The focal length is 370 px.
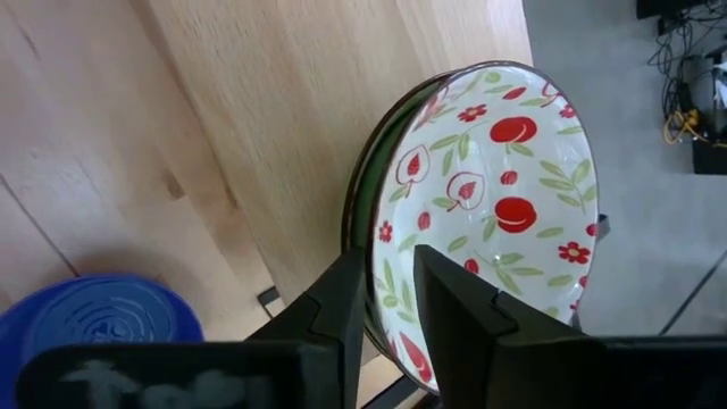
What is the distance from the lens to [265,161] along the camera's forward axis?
0.166 meters

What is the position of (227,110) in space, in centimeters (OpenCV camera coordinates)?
(-5.7, -4.0, 15.6)

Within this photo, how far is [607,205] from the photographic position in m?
2.152

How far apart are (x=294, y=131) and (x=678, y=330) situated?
3793mm

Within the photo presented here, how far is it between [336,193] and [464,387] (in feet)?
0.407

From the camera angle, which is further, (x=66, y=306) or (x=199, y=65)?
(x=66, y=306)

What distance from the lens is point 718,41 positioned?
2.438 m

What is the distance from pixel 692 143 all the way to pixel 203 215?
3.379m

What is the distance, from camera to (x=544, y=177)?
0.547ft

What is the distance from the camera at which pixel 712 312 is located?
3120 millimetres

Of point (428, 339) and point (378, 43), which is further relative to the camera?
point (378, 43)

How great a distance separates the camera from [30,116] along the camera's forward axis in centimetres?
23.2

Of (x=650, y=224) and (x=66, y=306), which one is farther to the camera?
(x=650, y=224)

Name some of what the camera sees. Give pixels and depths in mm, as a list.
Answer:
- patterned bowl (489, 216): 175 mm

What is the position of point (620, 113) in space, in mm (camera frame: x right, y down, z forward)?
(1499, -531, 2095)

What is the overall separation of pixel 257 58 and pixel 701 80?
3.287m

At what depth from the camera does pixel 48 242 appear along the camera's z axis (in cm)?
24.5

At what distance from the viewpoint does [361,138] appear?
18.9 centimetres
